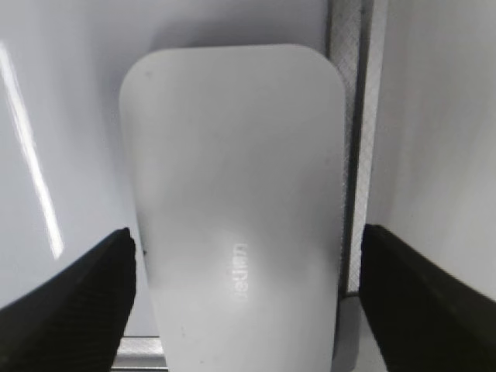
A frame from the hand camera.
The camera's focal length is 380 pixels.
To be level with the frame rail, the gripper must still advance 2.6 cm.
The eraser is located 1.6 cm from the end effector's fingertips.
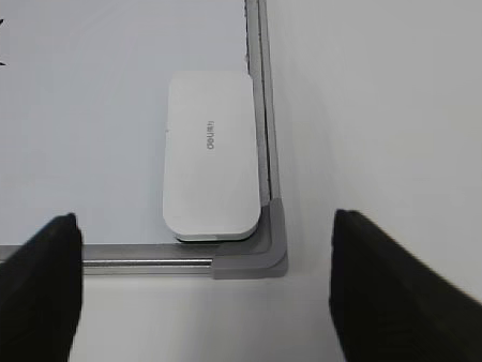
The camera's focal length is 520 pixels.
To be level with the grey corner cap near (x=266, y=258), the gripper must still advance 16.2 cm.
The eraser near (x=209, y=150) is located 22.5 cm from the end effector's fingertips.
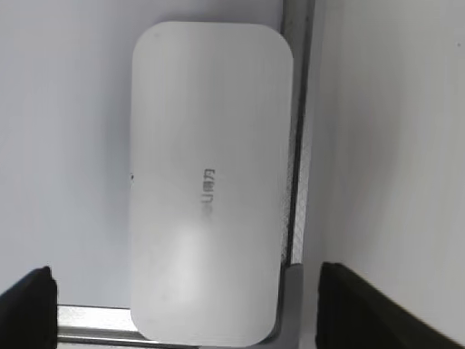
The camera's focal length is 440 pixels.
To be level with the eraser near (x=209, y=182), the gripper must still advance 6.5 cm.
